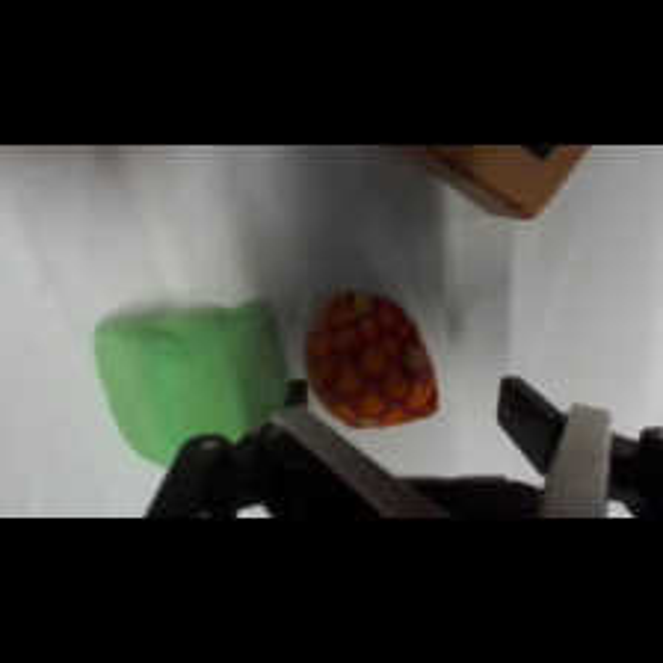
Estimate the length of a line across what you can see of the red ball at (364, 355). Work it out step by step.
Actual size: about 6.8 cm
Edges: (343, 291), (387, 423)
Size in pixels = sqrt((387 - 343)^2 + (423 - 291)^2) = 139 px
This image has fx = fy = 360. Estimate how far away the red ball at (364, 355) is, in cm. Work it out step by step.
Distance = focal length * actual size / size in pixels = 360 * 6.8 / 139 = 17.6 cm
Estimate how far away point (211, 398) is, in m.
0.179
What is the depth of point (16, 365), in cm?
20.9
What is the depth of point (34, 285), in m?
0.193
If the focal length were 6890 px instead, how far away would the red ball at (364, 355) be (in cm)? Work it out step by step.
Distance = focal length * actual size / size in pixels = 6890 * 6.8 / 139 = 337.1 cm
